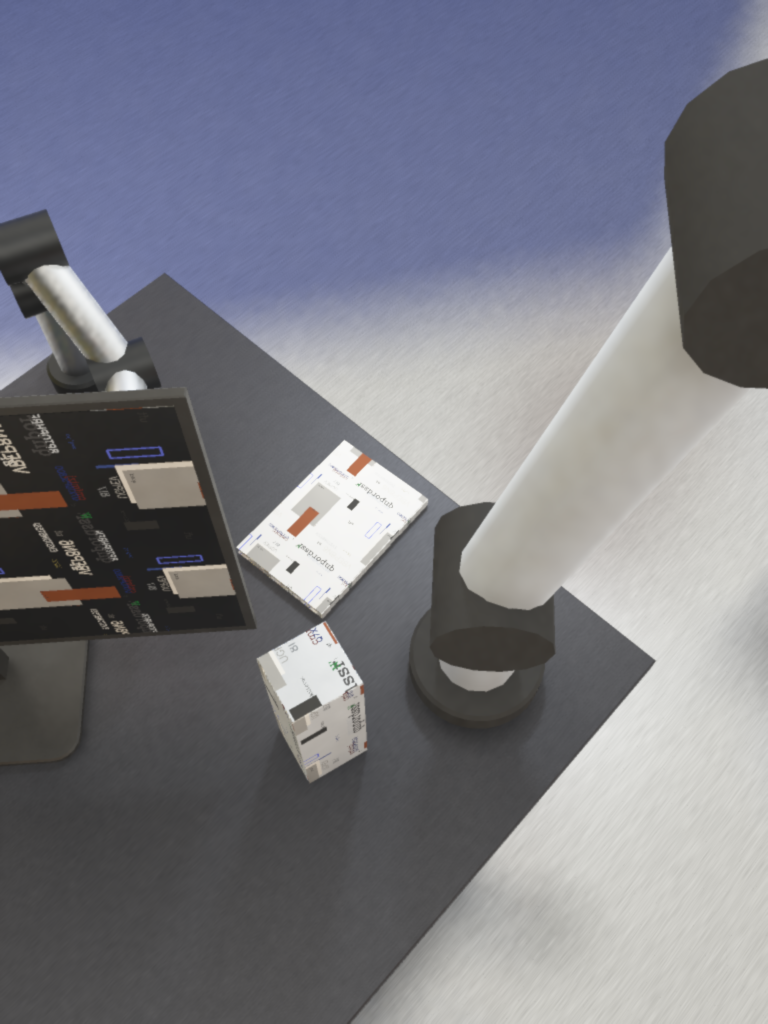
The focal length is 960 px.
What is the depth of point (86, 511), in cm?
70.7
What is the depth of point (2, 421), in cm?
60.3
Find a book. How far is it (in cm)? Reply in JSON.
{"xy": [332, 528], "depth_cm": 110.6}
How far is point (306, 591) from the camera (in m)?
1.068
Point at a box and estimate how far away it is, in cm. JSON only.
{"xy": [316, 700], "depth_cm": 80.6}
